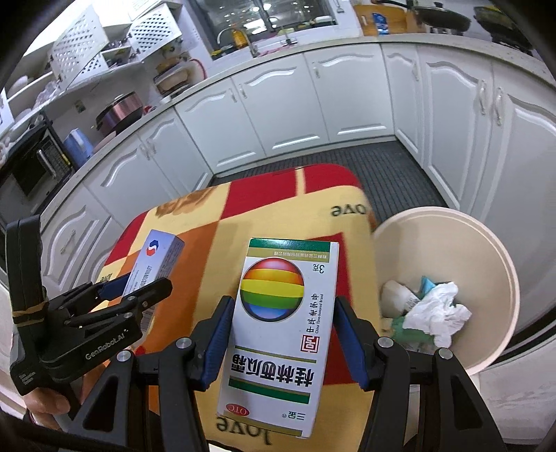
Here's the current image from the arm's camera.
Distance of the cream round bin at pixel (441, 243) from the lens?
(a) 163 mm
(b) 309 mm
b
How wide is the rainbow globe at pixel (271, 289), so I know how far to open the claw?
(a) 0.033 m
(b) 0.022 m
a
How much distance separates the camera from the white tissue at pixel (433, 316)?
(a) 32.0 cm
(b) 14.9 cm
a
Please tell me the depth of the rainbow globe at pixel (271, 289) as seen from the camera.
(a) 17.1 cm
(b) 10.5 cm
b
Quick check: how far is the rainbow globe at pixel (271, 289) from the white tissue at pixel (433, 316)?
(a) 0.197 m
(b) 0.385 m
b
